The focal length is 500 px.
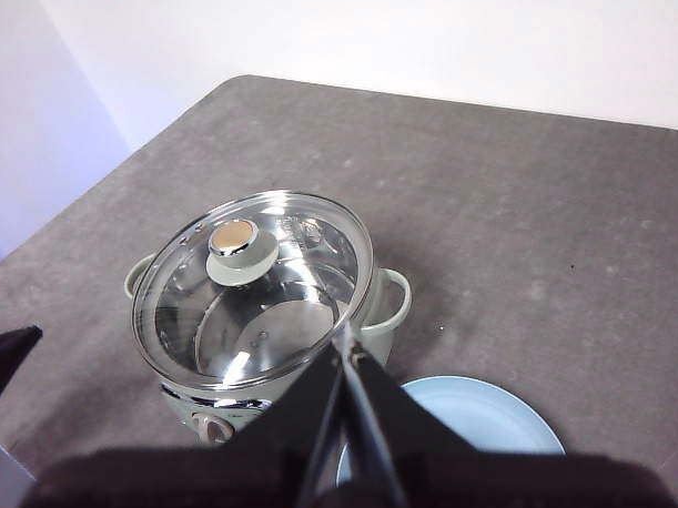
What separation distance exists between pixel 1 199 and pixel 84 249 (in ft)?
2.753

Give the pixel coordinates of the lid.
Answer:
[253,292]

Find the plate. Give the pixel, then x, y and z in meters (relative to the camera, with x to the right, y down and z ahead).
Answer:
[481, 417], at (0.135, 0.155, 0.473)

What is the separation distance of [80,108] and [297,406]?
1669 millimetres

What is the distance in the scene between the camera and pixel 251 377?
42.0 centimetres

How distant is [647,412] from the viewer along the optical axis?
449 mm

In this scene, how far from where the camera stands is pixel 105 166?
1.636 meters

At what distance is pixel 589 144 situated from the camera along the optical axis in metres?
0.701

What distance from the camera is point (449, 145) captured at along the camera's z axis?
772mm

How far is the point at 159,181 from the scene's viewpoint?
34.79 inches

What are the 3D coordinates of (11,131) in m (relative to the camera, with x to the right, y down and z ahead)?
(-0.890, -0.334, 1.378)

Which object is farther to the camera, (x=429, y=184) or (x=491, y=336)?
(x=429, y=184)

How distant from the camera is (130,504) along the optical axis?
53mm

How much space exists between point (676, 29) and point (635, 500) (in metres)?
0.736

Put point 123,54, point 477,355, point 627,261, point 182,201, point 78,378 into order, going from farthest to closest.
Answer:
1. point 123,54
2. point 182,201
3. point 78,378
4. point 627,261
5. point 477,355

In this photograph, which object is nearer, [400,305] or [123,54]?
[400,305]

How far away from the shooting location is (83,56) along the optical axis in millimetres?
1425

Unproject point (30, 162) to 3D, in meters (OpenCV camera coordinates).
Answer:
(-0.879, -0.261, 1.446)

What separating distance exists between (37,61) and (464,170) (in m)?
1.252
